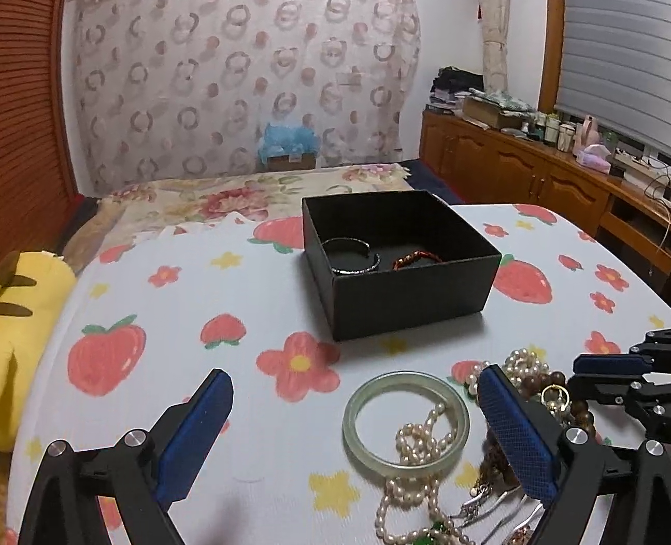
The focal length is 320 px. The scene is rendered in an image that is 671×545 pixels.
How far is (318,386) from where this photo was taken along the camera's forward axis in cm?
19.0

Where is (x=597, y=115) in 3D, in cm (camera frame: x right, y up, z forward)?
(143.7, 90.4, 116.2)

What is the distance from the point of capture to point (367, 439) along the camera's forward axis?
0.528 ft

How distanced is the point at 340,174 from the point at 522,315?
4.017 ft

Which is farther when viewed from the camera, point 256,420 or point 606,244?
point 606,244

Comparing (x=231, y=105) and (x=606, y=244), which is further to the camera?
(x=231, y=105)

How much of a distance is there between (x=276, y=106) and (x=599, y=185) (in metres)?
1.866

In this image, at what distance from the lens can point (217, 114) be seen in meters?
1.750

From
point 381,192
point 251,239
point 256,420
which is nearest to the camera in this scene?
point 256,420

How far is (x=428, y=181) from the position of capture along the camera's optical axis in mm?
1313

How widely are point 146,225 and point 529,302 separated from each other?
108.8cm

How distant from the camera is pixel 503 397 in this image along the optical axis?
0.083 meters

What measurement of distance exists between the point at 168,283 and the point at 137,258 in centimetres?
7.7

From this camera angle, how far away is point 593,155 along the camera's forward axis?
101.9 cm

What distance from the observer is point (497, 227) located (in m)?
0.377

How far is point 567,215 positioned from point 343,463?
4.842ft

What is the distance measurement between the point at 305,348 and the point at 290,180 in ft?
3.872

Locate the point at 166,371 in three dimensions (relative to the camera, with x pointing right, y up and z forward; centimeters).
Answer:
(-12.0, -6.8, 19.3)

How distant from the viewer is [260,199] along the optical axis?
114.7 cm

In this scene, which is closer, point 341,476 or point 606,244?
point 341,476

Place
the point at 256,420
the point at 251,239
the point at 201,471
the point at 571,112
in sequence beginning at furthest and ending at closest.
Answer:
the point at 571,112 → the point at 251,239 → the point at 256,420 → the point at 201,471

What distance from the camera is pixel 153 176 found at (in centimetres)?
181.9

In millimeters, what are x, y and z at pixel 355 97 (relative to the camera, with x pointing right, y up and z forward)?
(116, 1180, 1917)
